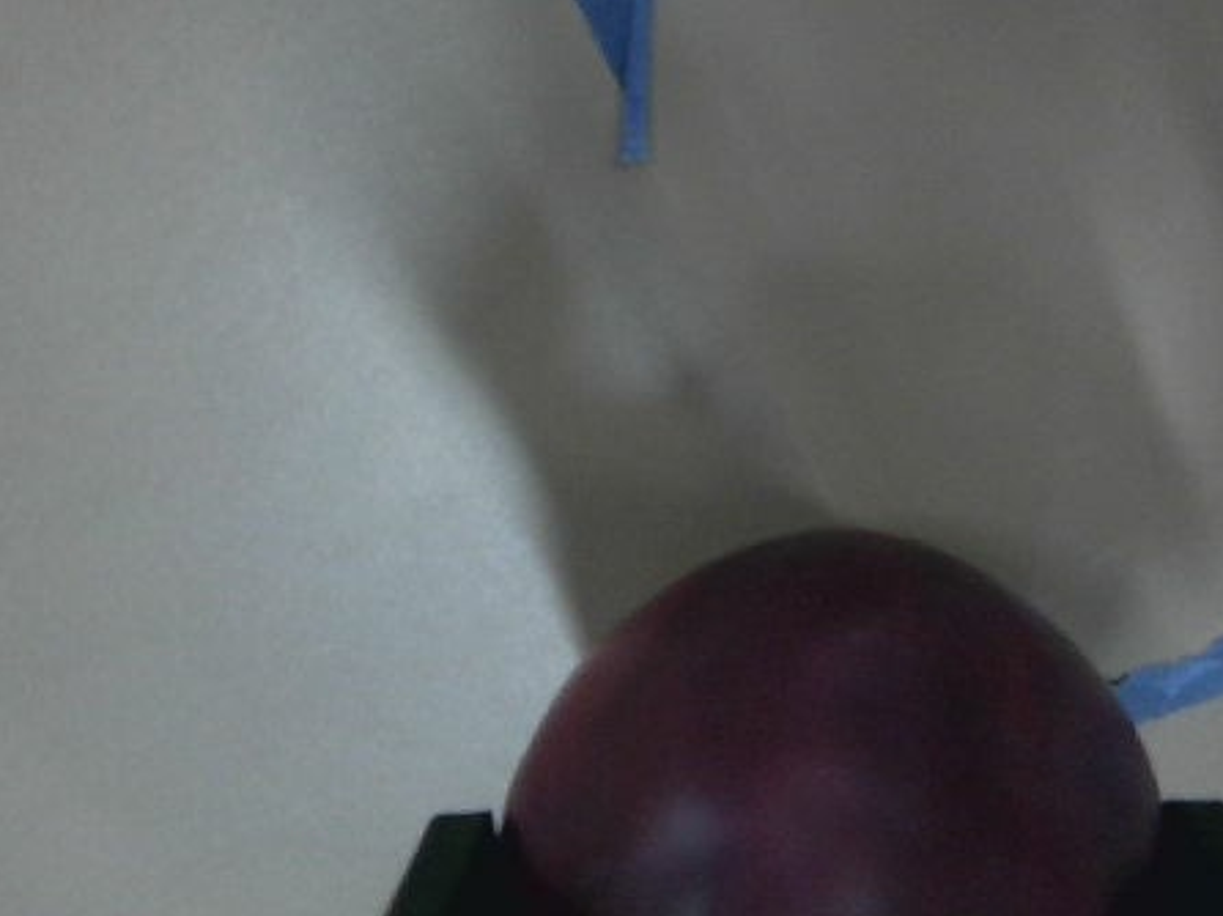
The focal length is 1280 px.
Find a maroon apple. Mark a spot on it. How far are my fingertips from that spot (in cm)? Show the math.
Where the fingertips would meet: pixel (823, 851), depth ≈ 16.0 cm
Maroon apple: pixel (837, 804), depth ≈ 12.7 cm
Forward = object depth − fingertip depth = 12.7 − 16.0 = -3.3 cm
Right of the fingertips ≈ -0.1 cm
Down from the fingertips ≈ -1.7 cm
Total distance = √(forward² + right² + down²) = √((-3.3)² + (-0.1)² + (-1.7)²) = 3.7 cm
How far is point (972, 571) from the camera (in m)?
0.162
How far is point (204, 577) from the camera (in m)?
0.170
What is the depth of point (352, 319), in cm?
15.3
